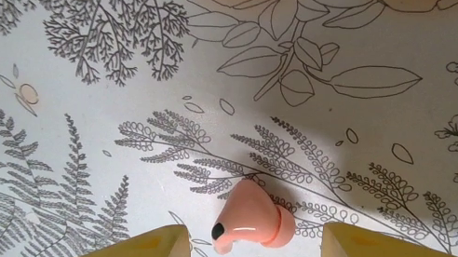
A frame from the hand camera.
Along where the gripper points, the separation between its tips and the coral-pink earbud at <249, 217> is 0.8 centimeters.
